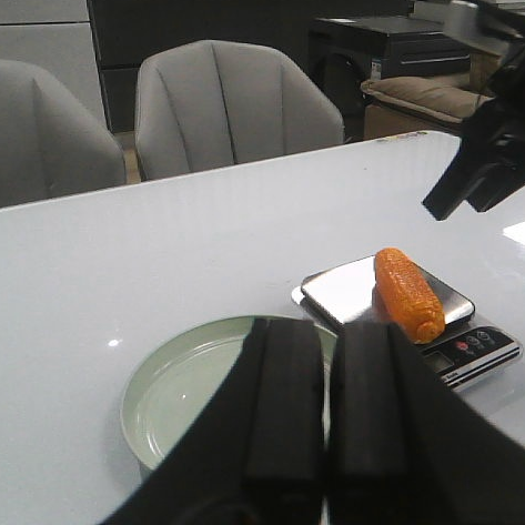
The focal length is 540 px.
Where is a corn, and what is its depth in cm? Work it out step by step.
Location: (412, 303)
Opposite edges: (387, 308), (425, 282)
Apparent size = √((425 − 387)² + (308 − 282)²) = 46 px
Physical size ≈ 4.3 cm
Distance = focal length × physical size / apparent size = 540 × 4.3 / 46 = 50.5 cm
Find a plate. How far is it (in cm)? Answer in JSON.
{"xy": [168, 391], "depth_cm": 46.0}
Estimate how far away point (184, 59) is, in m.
1.213
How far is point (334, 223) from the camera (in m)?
0.783
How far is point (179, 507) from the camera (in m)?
0.065
